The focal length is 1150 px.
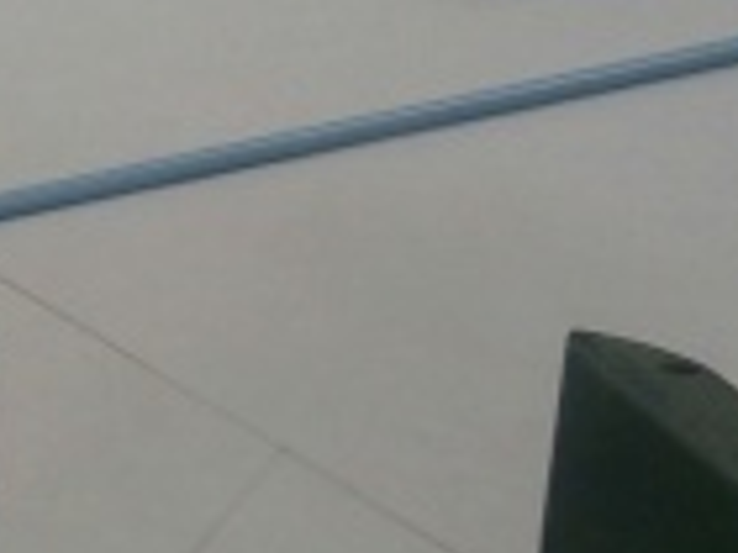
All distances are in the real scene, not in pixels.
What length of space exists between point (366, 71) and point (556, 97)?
0.121ft

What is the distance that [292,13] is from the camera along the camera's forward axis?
24.8cm

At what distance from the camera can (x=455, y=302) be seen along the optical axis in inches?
7.81

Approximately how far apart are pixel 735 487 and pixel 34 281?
0.146 m

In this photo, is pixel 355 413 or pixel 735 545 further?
pixel 355 413

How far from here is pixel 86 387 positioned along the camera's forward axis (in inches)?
7.29

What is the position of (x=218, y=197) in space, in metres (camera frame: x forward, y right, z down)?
(0.213, -0.028, -0.015)

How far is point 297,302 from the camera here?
0.198m

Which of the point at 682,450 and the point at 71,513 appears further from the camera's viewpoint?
the point at 71,513

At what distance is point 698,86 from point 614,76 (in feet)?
0.050

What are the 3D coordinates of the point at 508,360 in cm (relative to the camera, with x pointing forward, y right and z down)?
(19.1, 2.2, 1.4)

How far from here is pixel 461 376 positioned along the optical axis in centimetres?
18.9

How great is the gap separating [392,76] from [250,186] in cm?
4.0

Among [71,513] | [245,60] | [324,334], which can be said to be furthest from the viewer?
[245,60]

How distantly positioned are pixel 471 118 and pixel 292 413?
0.074 meters

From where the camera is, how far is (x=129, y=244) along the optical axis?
0.205m

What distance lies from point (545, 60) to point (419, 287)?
64 mm

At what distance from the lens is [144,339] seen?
7.55 inches

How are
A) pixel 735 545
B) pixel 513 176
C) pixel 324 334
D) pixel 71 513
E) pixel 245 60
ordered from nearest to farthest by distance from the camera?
pixel 735 545, pixel 71 513, pixel 324 334, pixel 513 176, pixel 245 60

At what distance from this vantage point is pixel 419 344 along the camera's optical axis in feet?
0.632

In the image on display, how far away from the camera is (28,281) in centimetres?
19.9

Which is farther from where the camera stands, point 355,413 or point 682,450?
point 355,413

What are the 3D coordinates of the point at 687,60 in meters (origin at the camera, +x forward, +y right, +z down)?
(0.236, 0.059, -0.041)
